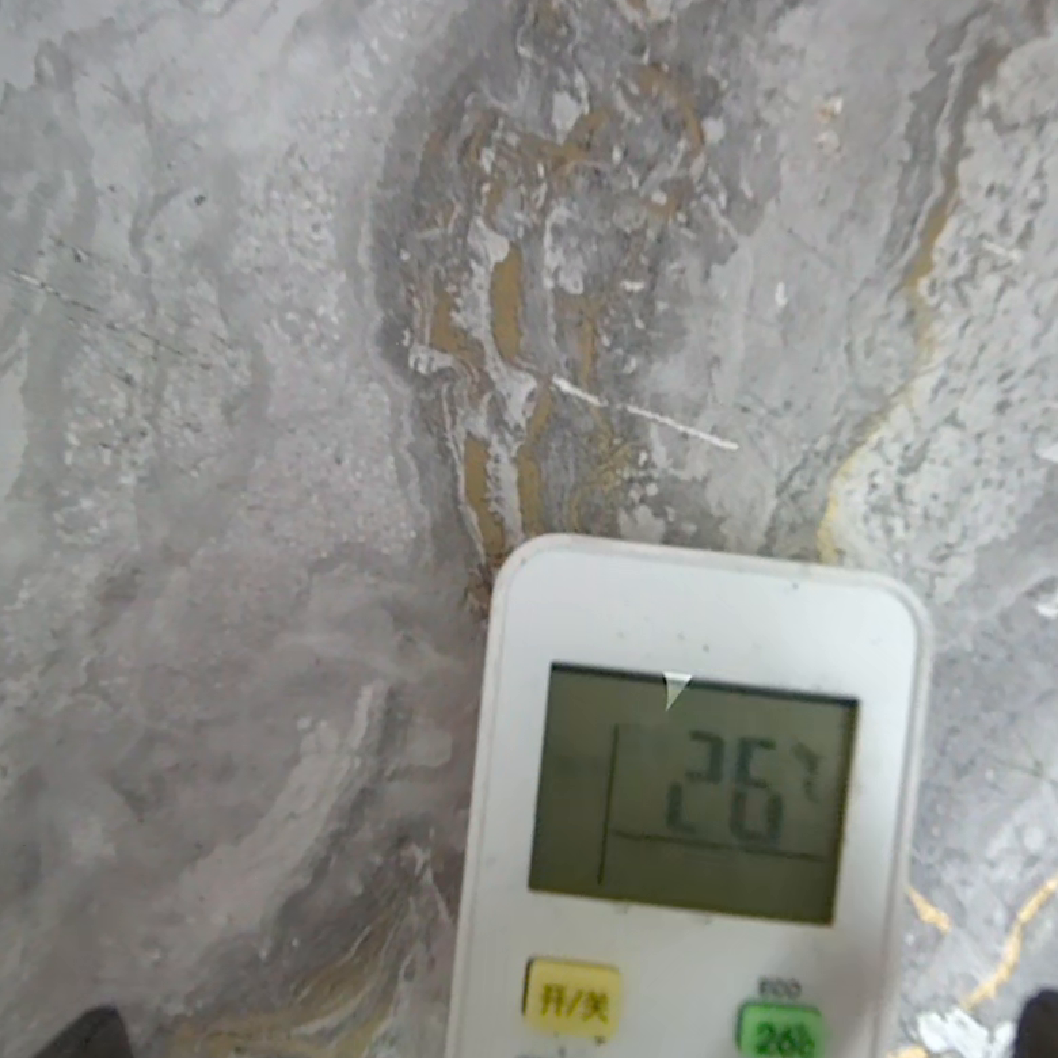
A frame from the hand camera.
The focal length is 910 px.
Set the gripper width for the display: how wide is it?

2.7 centimetres

Length of the display?

3.8 centimetres

Need depth of the white remote control at pixel [700, 706] from the camera.

11.4 centimetres

I'd like the distance from the camera to the display.

11.5 centimetres

